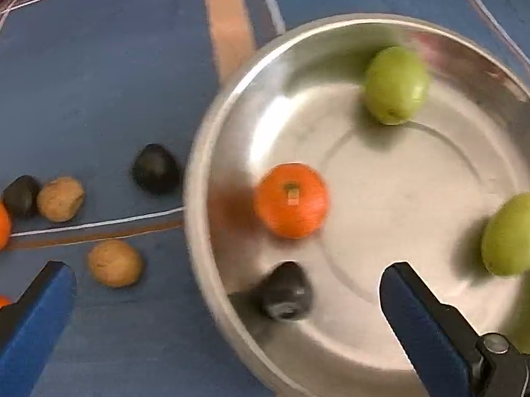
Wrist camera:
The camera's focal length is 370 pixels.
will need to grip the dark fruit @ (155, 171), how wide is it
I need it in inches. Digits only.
1

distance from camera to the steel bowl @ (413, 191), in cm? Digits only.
19

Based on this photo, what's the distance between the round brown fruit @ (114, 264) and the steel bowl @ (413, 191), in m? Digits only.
0.17

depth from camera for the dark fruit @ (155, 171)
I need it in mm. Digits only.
194

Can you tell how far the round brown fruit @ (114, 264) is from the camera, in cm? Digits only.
17

